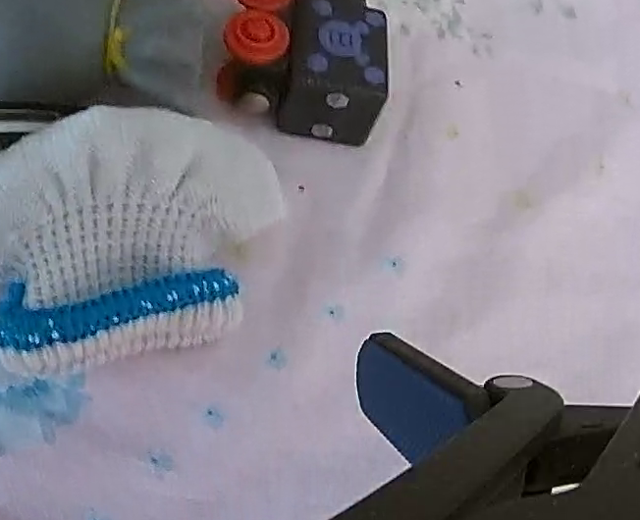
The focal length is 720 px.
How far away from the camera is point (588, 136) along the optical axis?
0.809ft

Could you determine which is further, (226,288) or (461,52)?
(461,52)

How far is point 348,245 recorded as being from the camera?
0.211 metres

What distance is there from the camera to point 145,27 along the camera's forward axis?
7.25 inches

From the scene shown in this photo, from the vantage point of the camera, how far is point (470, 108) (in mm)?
242

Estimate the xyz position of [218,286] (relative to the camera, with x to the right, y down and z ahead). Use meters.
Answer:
(-0.024, 0.006, 0.176)

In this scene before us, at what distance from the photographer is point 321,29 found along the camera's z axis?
21.0 centimetres

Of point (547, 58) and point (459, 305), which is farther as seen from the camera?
point (547, 58)

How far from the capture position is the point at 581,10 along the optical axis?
10.91 inches

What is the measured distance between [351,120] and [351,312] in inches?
2.23

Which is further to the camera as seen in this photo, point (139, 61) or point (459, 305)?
point (459, 305)

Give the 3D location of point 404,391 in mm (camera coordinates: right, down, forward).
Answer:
(15, 22, 121)

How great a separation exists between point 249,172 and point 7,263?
0.212 ft

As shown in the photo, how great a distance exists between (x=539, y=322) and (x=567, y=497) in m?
0.147

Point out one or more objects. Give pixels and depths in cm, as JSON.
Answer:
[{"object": "pink flowered cloth", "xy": [524, 43], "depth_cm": 26.2}]

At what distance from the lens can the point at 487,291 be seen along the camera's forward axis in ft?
0.697

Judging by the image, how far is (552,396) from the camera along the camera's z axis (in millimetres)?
94
